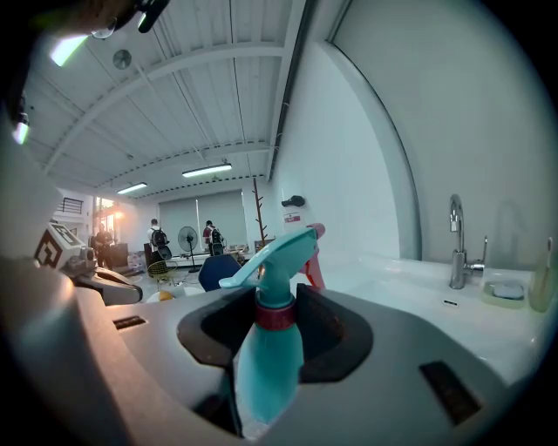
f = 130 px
Please tell me whether point 216,118 or the red collar seen at 276,315 is farther from the camera. -> point 216,118
Camera-wise, point 281,126 or point 235,242, which is closer? -> point 281,126
Give me the depth of point 279,105. Use feet. -> 5.1
Would point 206,201 be more than 30 feet from the camera in this shot? (Y/N) -> N
Based on this photo, what's the distance between the red collar seen at 276,315 and point 282,122 in feet? -> 8.8
